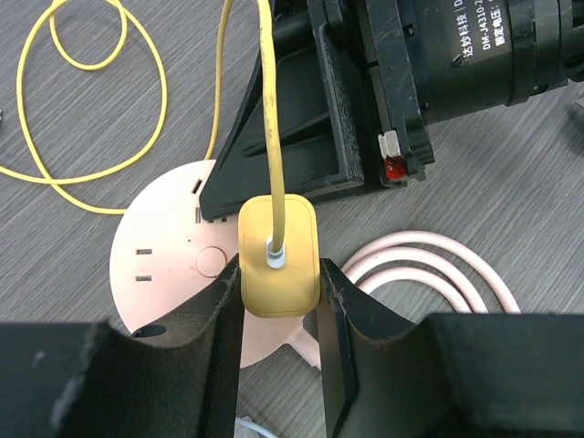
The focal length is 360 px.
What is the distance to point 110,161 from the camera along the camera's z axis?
0.23 metres

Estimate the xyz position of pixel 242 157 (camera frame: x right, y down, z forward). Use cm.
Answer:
(-2.2, -2.7, 15.3)

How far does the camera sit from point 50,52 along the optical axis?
0.24m

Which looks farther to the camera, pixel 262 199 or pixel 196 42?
pixel 196 42

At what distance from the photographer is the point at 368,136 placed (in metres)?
0.14

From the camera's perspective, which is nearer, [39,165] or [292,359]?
[292,359]

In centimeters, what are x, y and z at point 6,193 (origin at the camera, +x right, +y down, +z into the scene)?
(-17.9, -1.7, 22.1)

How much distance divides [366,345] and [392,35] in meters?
0.10

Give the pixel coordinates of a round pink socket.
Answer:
(156, 265)

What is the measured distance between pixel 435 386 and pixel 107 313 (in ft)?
0.68

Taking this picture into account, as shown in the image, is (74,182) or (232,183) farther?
(74,182)

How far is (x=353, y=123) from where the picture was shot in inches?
5.23

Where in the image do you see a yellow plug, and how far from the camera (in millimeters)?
(278, 275), 129 millimeters

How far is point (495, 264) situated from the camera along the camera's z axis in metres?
0.21

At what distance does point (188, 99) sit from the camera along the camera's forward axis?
0.23 metres

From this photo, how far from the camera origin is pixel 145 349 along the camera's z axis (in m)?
0.04

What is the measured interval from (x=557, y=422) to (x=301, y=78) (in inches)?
5.18

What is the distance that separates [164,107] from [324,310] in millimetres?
179

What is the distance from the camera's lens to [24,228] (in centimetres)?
21.6
